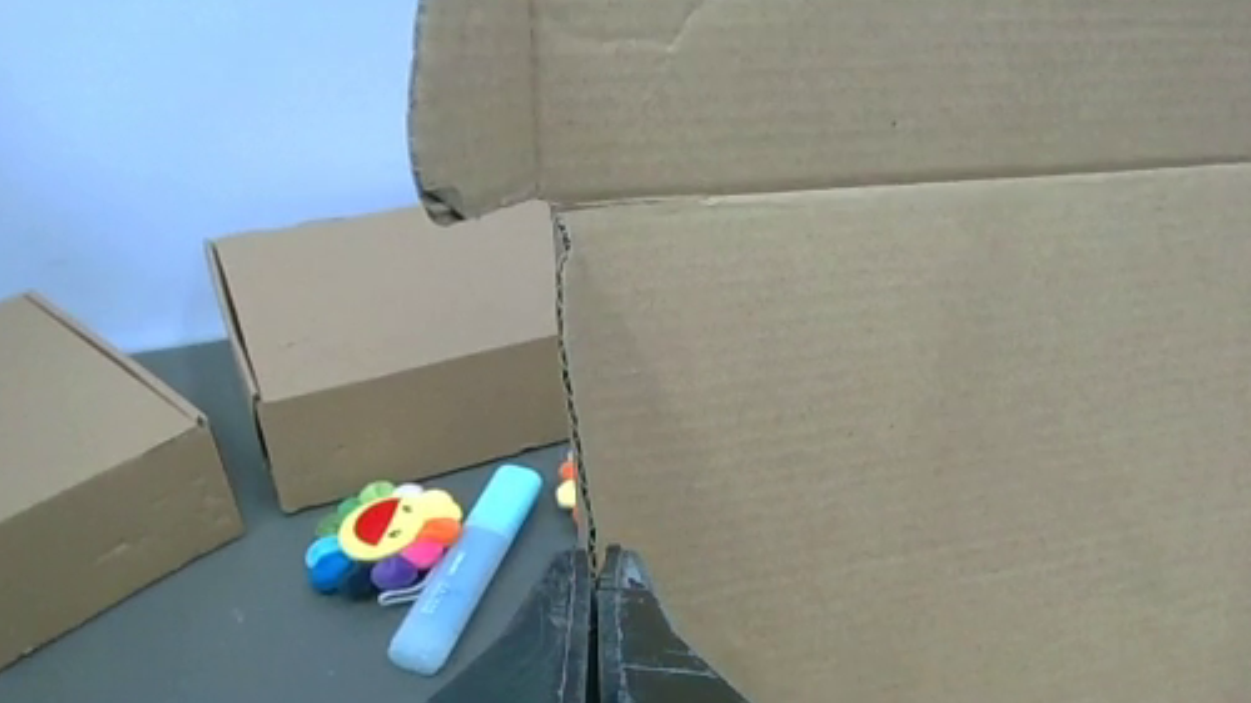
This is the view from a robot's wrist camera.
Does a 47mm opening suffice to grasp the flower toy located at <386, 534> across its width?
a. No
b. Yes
a
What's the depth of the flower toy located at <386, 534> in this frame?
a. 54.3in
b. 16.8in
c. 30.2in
b
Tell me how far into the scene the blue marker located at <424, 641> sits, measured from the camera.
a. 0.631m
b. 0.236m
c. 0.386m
c
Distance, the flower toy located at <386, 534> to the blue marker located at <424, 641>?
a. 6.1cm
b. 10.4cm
a
